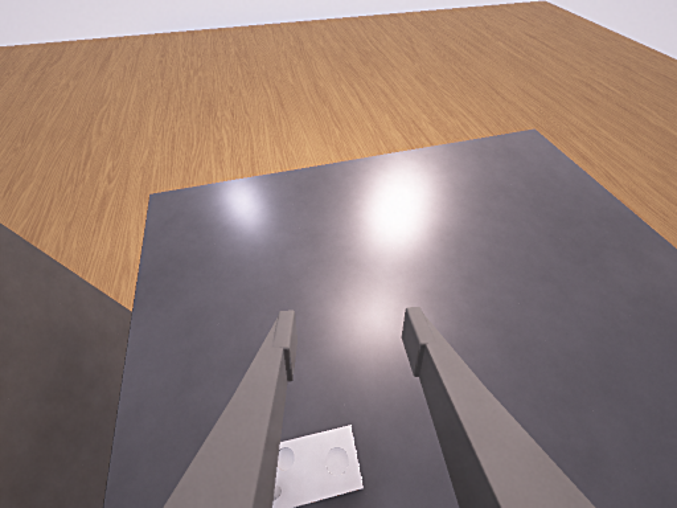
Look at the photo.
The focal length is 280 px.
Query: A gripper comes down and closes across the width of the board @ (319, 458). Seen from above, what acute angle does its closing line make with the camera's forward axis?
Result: 12 deg
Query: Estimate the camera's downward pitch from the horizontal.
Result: 55 deg
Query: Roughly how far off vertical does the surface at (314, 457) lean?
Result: 90 deg
